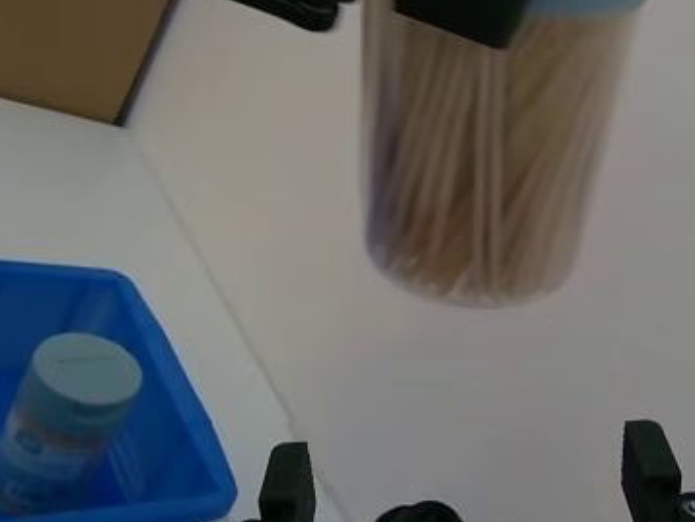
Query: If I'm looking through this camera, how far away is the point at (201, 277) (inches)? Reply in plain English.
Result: Relative to the camera, the point at (201, 277) sits at a depth of 26.4 inches.
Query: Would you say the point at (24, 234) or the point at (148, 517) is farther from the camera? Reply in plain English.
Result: In this photo, of the point at (24, 234) and the point at (148, 517), the more distant one is the point at (24, 234).
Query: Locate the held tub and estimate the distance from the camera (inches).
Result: (505, 67), 5.4 inches
